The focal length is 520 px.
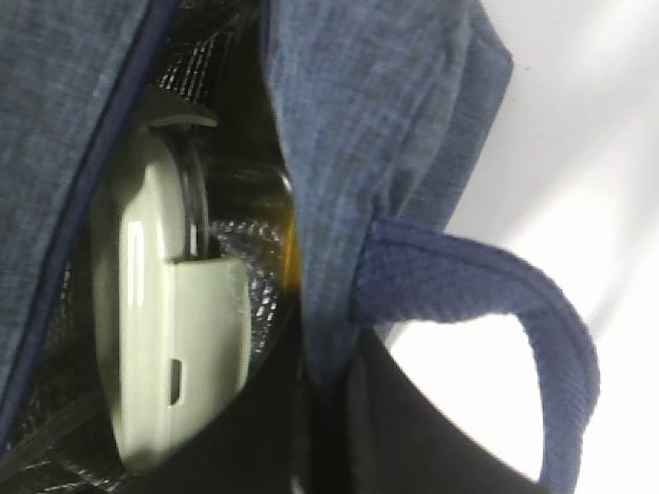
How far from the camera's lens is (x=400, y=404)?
0.079 meters

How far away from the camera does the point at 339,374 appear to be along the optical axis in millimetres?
98

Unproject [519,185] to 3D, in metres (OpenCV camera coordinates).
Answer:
(0.088, -0.029, 0.240)

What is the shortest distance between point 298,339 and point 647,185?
0.618 ft

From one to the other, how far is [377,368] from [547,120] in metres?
0.185

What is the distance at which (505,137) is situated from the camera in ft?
0.786

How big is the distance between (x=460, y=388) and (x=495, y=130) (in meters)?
0.128

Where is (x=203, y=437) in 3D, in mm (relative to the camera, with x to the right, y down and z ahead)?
(-17, 25, 71)

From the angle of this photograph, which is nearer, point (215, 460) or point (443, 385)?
point (215, 460)

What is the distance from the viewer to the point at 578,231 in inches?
9.12

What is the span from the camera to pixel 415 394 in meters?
0.082

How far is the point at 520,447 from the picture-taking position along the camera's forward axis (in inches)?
10.02

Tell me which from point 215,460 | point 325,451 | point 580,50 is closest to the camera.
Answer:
point 215,460

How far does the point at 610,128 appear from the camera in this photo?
0.221 metres

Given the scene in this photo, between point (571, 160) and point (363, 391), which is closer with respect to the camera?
point (363, 391)

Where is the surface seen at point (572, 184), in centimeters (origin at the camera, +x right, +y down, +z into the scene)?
(10.8, -2.8, 23.0)

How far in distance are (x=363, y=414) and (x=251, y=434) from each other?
16 mm

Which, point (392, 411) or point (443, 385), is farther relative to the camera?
point (443, 385)

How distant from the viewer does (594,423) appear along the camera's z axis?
240mm

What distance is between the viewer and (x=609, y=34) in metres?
0.217

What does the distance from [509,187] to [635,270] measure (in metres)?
0.063

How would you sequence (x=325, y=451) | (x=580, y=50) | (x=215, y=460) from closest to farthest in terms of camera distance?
(x=215, y=460), (x=325, y=451), (x=580, y=50)

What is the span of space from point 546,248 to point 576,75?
7.7 cm
